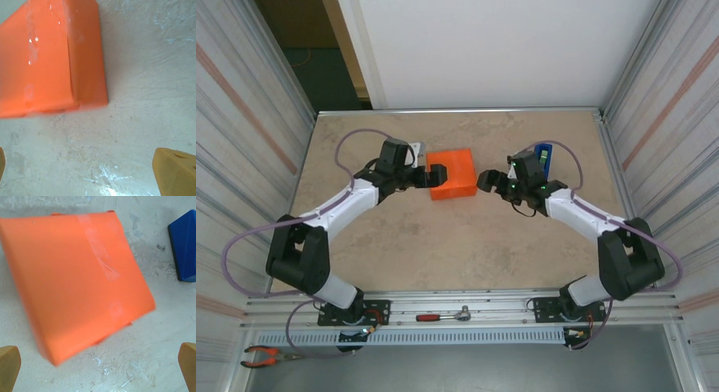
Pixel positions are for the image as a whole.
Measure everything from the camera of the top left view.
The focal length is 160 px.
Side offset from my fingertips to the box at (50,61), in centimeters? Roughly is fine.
left 3 cm
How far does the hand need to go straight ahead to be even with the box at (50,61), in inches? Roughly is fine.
4 in
